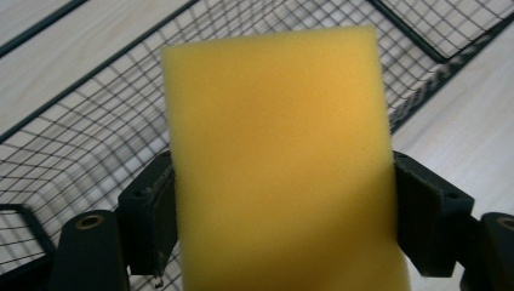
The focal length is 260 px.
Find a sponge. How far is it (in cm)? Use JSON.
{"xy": [275, 158], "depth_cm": 7.7}
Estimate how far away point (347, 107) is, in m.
0.077
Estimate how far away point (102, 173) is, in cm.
22.2
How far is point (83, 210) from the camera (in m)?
0.216
